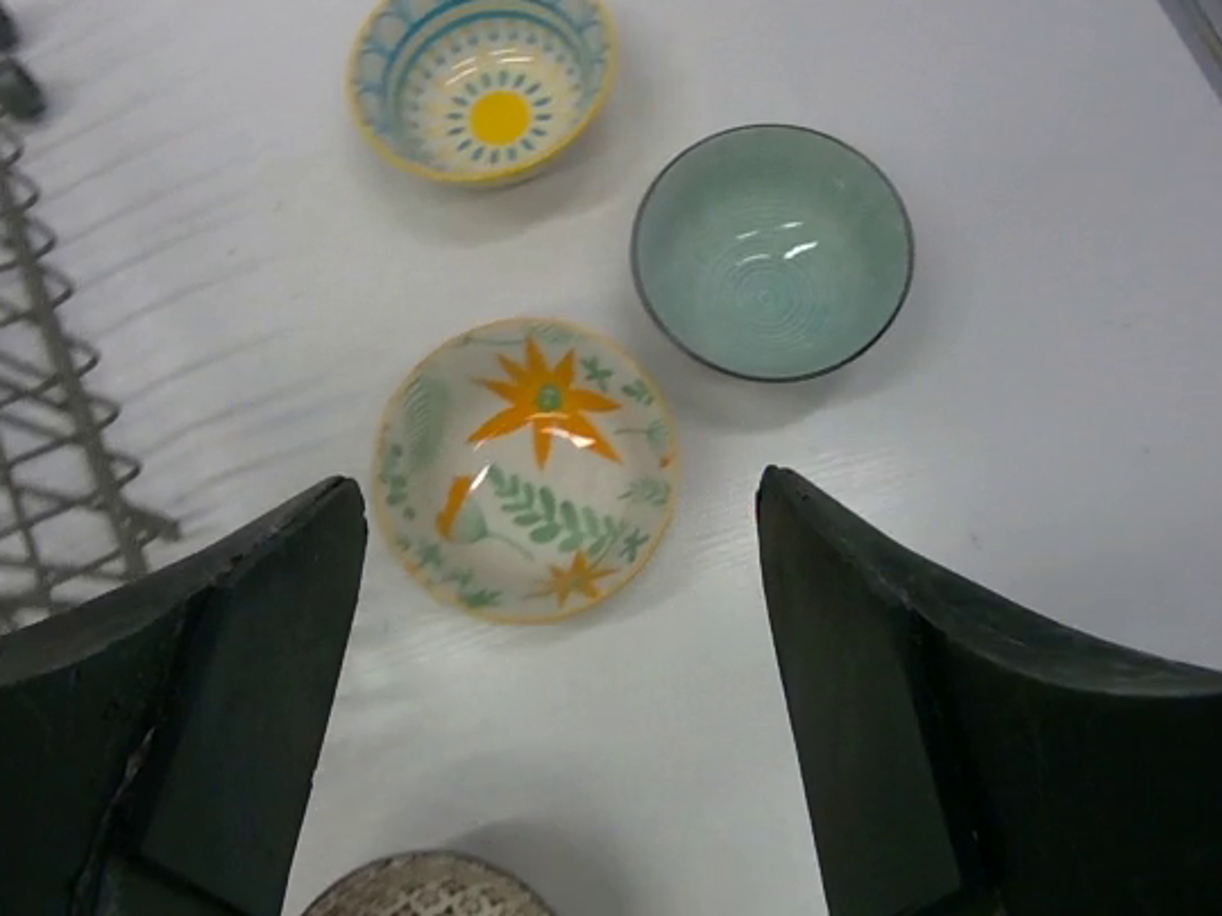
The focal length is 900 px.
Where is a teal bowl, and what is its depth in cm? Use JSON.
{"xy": [771, 234], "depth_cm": 39.4}
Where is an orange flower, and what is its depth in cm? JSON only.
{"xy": [545, 400], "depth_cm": 39.5}
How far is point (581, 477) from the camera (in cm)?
38.9
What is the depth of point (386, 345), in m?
0.42
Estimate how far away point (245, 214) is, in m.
0.45
